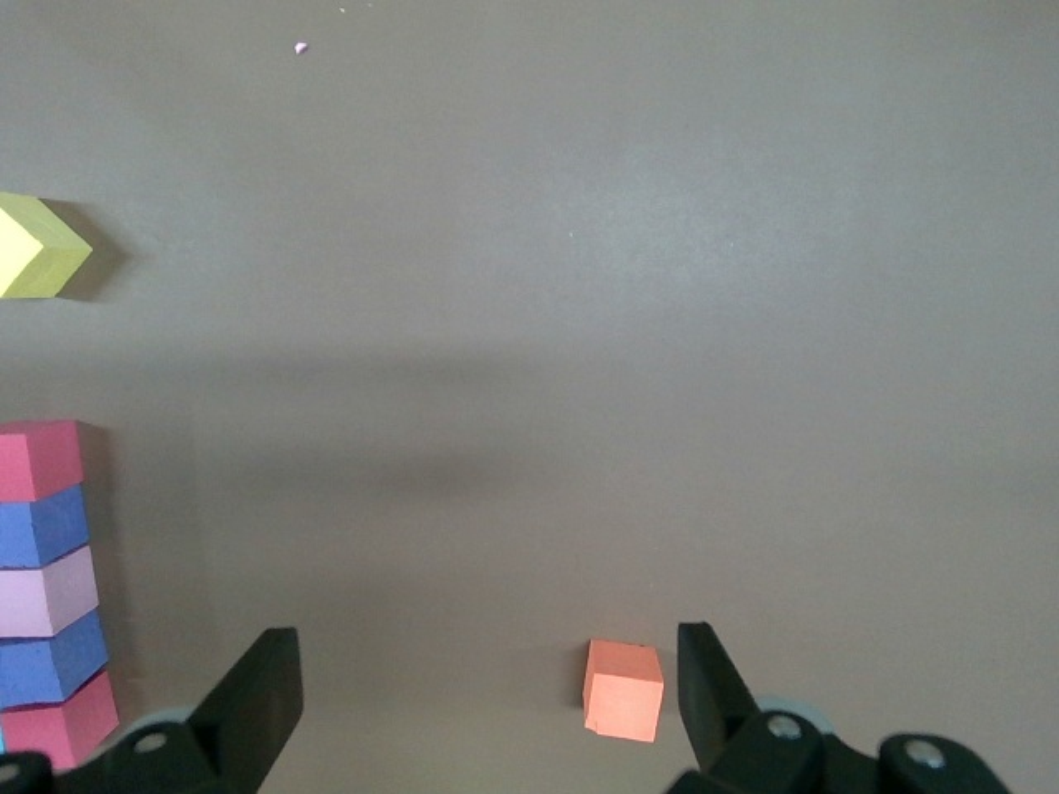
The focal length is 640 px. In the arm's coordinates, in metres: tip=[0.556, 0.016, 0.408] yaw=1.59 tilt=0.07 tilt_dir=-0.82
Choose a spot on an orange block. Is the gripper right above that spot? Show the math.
Orange block: pixel (622, 677)
Going straight down, the gripper lands at: (539, 392)
Gap right in the image ≈ 0.071 m
Gap up in the image ≈ -0.242 m
Image right, in the arm's axes = (cos(yaw), sin(yaw)) = (cos(1.59), sin(1.59)) = (-0.019, 1.000)
Image up, in the arm's axes = (-sin(yaw), cos(yaw)) = (-1.000, -0.019)
Move = gap right × image right + gap up × image up = 0.071 × (-0.019, 1.000) + (-0.242) × (-1.000, -0.019) = (0.241, 0.076) m
Target = tip + move = (0.556, 0.016) + (0.241, 0.076) = (0.797, 0.092) m
Length of the move = √(0.241² + 0.076²) = 0.253 m
Lined up (within 0.02 m)? 0.253 ≥ 0.02, so no
